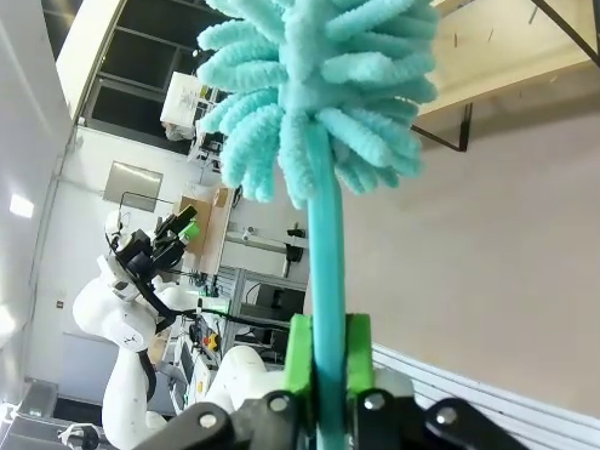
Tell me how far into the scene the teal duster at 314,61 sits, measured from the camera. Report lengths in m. 0.107
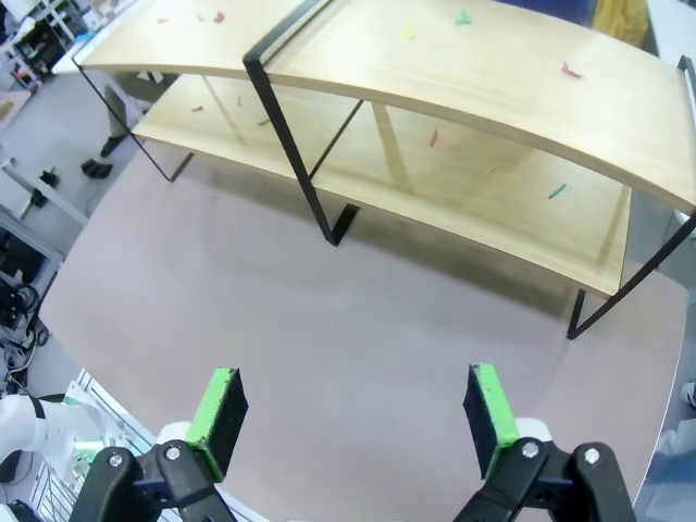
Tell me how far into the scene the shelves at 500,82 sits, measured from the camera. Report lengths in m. 0.277
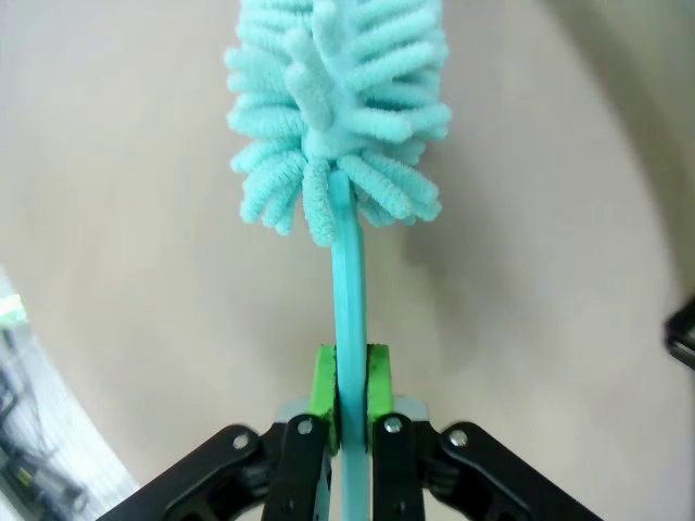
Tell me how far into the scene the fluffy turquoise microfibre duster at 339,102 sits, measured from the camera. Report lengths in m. 0.106
